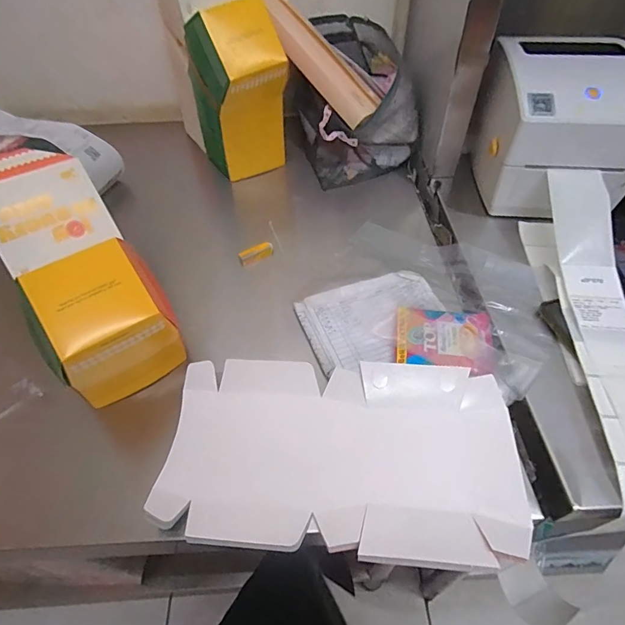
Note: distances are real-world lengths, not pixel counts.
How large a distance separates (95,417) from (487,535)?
0.425m

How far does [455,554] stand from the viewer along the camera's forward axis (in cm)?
32.4

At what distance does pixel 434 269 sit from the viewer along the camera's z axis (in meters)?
0.559

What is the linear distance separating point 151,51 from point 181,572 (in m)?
1.069

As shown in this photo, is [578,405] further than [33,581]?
No

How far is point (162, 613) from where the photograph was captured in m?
0.952

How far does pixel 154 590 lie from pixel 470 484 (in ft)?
2.674

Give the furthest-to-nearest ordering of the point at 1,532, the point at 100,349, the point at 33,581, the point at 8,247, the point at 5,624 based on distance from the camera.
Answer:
1. the point at 5,624
2. the point at 33,581
3. the point at 1,532
4. the point at 8,247
5. the point at 100,349

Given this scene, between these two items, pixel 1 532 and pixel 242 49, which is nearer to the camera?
pixel 1 532

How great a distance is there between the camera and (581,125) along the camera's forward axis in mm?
487

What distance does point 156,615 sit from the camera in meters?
0.948

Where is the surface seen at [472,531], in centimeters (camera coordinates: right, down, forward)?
(13.1, 18.0, 33.9)

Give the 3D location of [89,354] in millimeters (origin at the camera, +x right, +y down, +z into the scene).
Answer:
(-195, 37, 357)

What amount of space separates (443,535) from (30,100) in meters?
1.090

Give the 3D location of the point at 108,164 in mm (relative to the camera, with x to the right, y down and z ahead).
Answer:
(-326, -236, 656)

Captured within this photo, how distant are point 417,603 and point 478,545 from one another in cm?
77.7

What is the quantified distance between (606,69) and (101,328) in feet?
2.135

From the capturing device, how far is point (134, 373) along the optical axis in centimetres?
42.6

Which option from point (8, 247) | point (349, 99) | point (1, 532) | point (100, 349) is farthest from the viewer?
point (349, 99)

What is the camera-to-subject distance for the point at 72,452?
0.463 metres

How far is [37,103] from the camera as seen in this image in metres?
0.881

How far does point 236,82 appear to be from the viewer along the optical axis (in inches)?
21.80

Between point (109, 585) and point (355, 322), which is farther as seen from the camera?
point (109, 585)
